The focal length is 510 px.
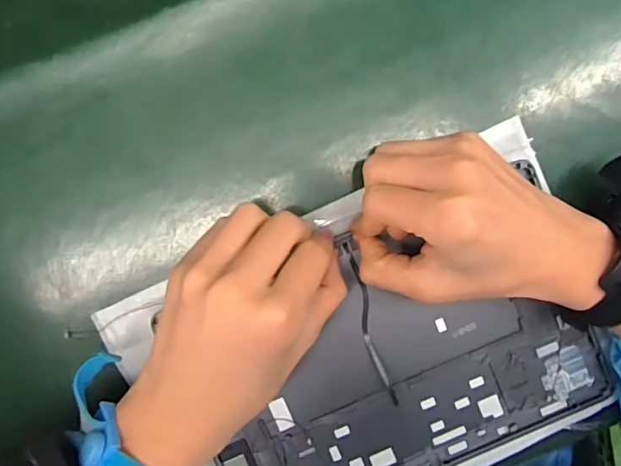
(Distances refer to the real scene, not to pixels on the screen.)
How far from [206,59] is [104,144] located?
0.081m

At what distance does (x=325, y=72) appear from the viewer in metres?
0.311

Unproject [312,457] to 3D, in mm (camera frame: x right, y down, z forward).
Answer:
(1, 145, 328)

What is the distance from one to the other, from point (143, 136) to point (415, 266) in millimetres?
180

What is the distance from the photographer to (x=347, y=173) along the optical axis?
318 mm

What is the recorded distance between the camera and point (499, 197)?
0.828 feet

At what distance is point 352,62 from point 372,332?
0.557ft

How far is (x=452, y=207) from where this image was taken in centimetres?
23.8

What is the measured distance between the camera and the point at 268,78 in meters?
0.309

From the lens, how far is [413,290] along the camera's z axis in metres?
0.285

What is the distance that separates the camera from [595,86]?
1.032 feet

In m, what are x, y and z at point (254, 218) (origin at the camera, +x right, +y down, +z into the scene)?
(-0.029, -0.007, 0.267)

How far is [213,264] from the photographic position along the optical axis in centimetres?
25.0

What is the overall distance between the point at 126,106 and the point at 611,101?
305 mm

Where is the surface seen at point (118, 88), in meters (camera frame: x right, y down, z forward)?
(-0.113, -0.086, 0.308)

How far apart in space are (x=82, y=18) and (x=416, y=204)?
0.218 metres

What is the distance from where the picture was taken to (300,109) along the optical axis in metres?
0.312

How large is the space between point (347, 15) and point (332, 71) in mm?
34

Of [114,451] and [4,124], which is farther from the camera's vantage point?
[4,124]

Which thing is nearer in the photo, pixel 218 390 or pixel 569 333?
pixel 218 390
